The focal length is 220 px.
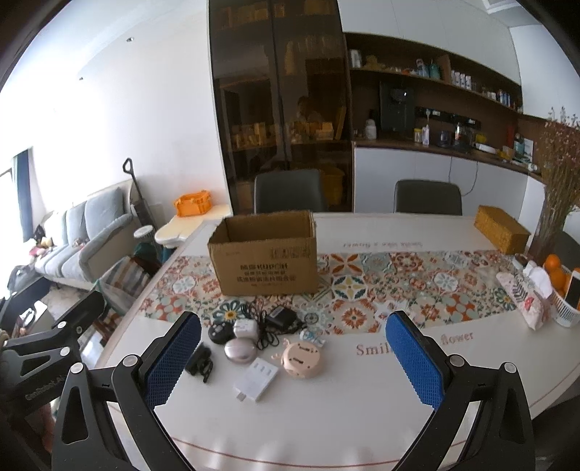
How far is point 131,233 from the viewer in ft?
5.963

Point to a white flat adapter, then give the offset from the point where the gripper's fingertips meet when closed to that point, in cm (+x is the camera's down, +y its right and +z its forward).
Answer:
[256, 379], offset (18.3, -6.3, 20.1)

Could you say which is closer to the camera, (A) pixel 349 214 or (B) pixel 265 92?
(A) pixel 349 214

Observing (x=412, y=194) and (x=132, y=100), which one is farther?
(x=132, y=100)

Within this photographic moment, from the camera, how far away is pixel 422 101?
1206 millimetres

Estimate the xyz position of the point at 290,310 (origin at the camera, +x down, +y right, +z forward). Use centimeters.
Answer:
(12.7, -0.5, 45.2)

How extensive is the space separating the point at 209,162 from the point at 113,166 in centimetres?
129.1

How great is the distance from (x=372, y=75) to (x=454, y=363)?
1.732 meters

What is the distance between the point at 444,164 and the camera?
1.090 metres

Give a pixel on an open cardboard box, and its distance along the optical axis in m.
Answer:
(266, 252), 0.453 m

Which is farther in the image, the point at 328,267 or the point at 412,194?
the point at 412,194

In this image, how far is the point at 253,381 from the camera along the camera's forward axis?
0.326 m

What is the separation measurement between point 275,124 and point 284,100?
6.62 inches

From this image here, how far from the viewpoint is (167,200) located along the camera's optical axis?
1.921m

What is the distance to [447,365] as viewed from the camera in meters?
0.062

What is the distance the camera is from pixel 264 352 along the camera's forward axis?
1.291 feet

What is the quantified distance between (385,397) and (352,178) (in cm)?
125.6

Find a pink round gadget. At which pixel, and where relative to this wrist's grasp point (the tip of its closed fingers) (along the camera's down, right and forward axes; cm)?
[302,361], offset (14.9, 1.3, 21.0)

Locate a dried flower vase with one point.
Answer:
[551,217]

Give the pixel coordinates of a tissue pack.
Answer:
[526, 303]

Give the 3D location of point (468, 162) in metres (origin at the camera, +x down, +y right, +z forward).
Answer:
(-0.563, 1.125, 1.029)

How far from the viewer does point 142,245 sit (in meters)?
0.670

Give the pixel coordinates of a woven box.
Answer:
(502,234)
